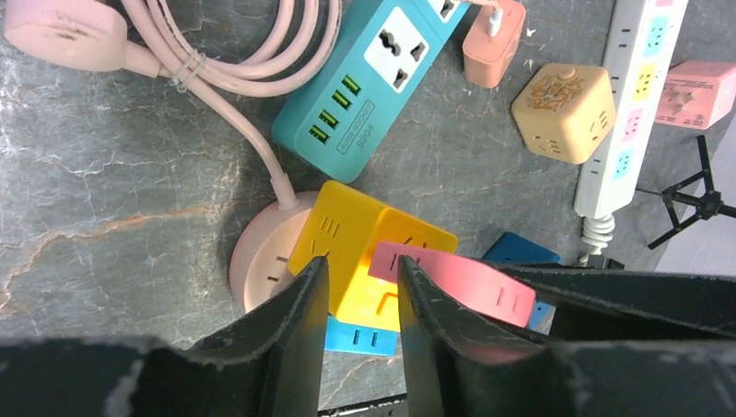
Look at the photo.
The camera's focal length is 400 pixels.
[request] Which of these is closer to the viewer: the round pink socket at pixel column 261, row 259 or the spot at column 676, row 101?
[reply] The round pink socket at pixel column 261, row 259
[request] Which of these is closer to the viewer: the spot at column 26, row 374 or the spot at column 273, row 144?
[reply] The spot at column 26, row 374
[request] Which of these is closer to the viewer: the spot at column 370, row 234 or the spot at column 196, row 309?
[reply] The spot at column 370, row 234
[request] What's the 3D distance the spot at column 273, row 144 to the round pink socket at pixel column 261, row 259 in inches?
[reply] 2.7 inches
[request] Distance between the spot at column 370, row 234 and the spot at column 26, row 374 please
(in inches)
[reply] 5.7 inches
